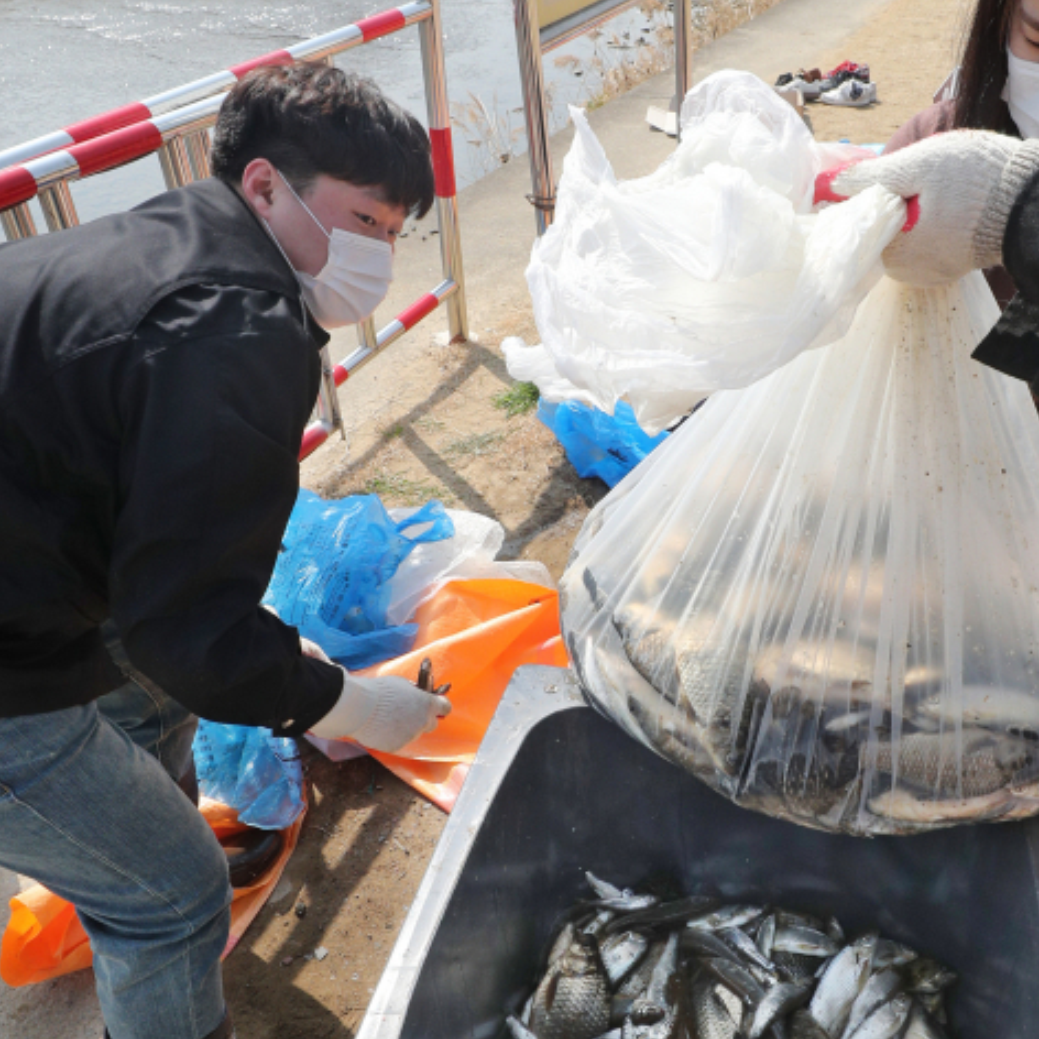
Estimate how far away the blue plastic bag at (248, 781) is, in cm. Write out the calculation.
Opposite edges: (196, 773), (302, 773)
True size ≈ 23.6 cm
Size in the image = 302 − 196 = 106 px
Focal length ≈ 1130 px
Distance from the camera = focal length × true size / size in the image = 1130 × 23.6 / 106 = 251.6 cm
